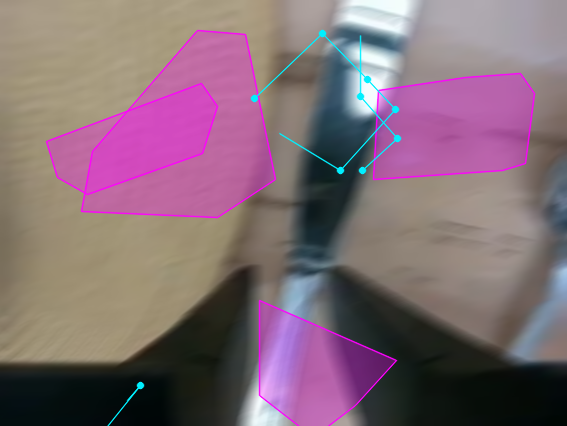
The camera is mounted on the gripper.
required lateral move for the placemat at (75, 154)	Left
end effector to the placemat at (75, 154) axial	3 cm
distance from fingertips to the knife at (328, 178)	3 cm
